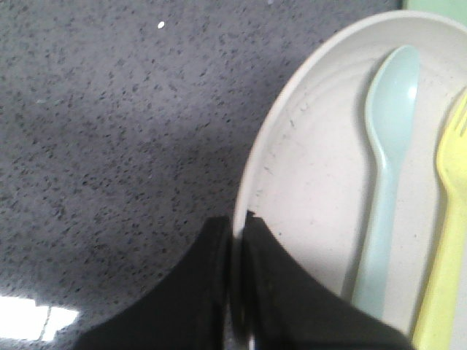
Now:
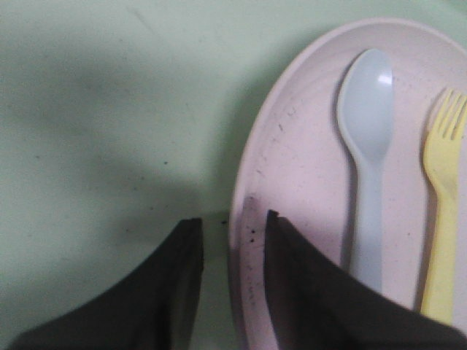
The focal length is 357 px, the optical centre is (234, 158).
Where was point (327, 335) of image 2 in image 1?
on the gripper
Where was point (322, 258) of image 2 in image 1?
on the gripper
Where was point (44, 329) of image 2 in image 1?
on the gripper
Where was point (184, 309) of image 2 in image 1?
on the gripper
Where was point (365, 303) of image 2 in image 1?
on the gripper
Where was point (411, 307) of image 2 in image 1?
out of view
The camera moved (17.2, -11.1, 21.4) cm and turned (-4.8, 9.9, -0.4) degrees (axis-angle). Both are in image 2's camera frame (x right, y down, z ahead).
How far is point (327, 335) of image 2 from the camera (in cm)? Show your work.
Match in image 1: it moves with the camera, so can't triangulate
Estimated depth ≈ 6.8 cm
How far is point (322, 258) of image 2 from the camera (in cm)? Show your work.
Match in image 1: it moves with the camera, so can't triangulate
Estimated depth ≈ 9.1 cm
